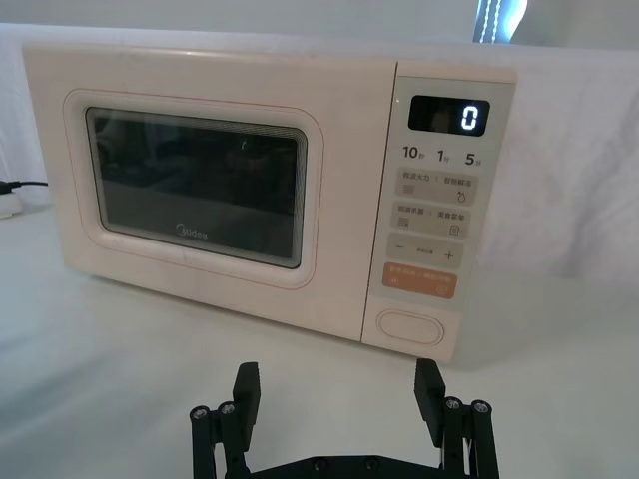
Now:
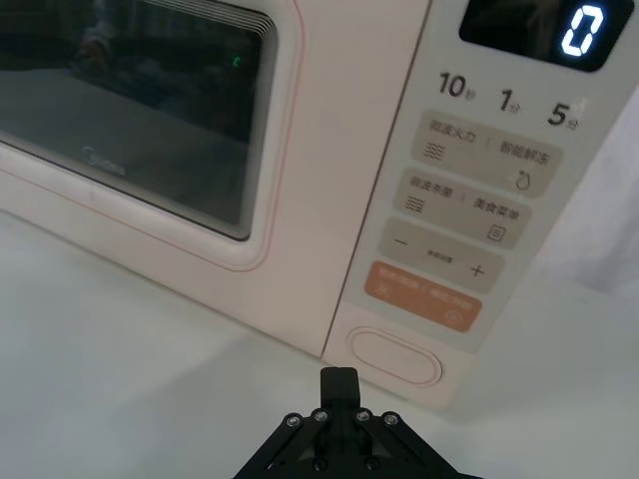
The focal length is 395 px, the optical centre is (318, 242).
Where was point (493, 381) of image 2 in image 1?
[487, 345]
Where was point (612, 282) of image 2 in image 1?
[579, 271]
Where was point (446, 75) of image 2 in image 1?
[406, 147]
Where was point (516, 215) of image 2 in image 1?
[463, 217]
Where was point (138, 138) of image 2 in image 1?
[217, 212]
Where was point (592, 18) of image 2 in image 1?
[472, 111]
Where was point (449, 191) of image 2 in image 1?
[421, 210]
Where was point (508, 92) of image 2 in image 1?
[441, 151]
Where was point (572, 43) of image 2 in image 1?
[466, 124]
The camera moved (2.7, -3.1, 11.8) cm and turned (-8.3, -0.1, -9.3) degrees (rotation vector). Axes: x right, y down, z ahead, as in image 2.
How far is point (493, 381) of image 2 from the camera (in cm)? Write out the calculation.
Same point in image 1: (487, 345)
Lens distortion: small
With the camera's turn undone = (487, 345) rotated by (8.3, 0.1, 9.3) degrees = (469, 311)
Disparity in y = 311 - 381 = -70 px
Pixels from centre = 311 - 242 = 69 px
Depth = (focal length × move down - pixels from centre × move ahead) / disparity = (395 × (-3.1) - 69 × 11.8) / (-70) = (-1224.5 - 814.2) / (-70) = -2038.7 / (-70) = 29.1 cm
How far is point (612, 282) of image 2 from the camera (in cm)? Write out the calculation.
Same point in image 1: (579, 271)
Lens distortion: small
With the camera's turn undone = (579, 271) rotated by (8.3, 0.1, 9.3) degrees = (574, 256)
Disparity in x = 574 - 612 = -38 px
Pixels from centre = 574 - 318 = 256 px
Depth = (focal length × move right - pixels from centre × move ahead) / disparity = (395 × 2.7 - 256 × 11.8) / (-38) = (1066.5 - 3020.8) / (-38) = -1954.3 / (-38) = 51.4 cm
